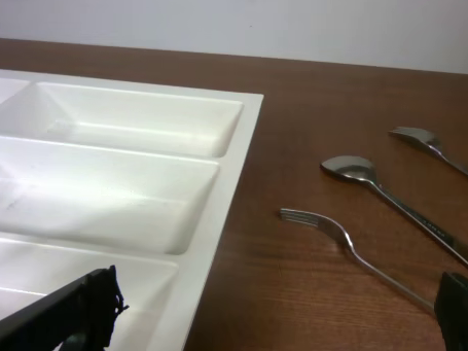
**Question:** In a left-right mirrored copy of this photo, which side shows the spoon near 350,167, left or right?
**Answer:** left

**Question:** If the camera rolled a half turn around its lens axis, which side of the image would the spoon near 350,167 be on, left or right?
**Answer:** left

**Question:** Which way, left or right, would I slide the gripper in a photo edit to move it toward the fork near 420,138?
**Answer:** right

